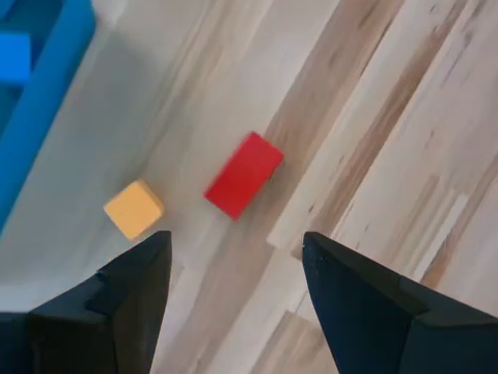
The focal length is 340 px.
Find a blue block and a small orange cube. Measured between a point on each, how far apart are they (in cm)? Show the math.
Blue block: pixel (6, 46), depth: about 21.0 cm
Small orange cube: pixel (133, 209), depth: about 22.5 cm
Offset in the image plane: about 12.9 cm
Depth offset = 22.5 - 21.0 = 1.5 cm
Distance = sqrt(offset in the image plane^2 + depth offset^2) = sqrt(12.9^2 + 1.5^2) = 13.0 cm
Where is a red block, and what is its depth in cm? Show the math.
Location: (255, 160)
Opposite edges: (218, 208), (268, 143)
Span in pixels = sqrt((268 - 218)^2 + (208 - 143)^2) = 82 px
Real span: about 5.9 cm
Distance = focal length * real span / span in pixels = 340 * 5.9 / 82 = 24.5 cm
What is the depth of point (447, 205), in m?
0.272
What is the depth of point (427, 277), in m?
0.276
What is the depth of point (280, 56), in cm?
25.2
